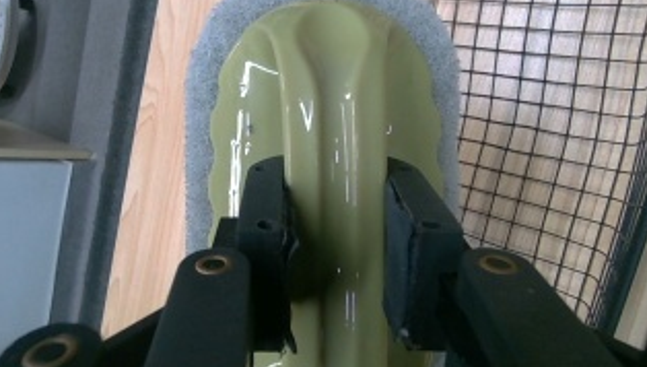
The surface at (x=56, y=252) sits 125.7 centimetres from the camera.
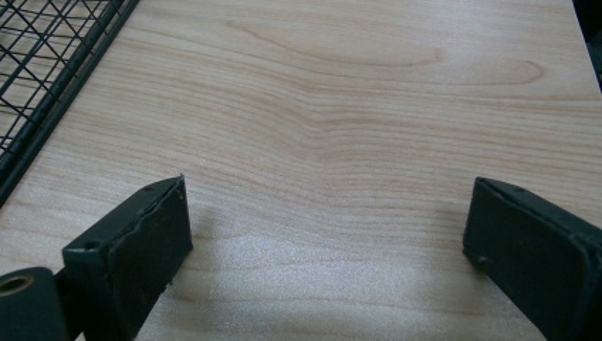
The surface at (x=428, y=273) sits 9.3 centimetres from the camera.
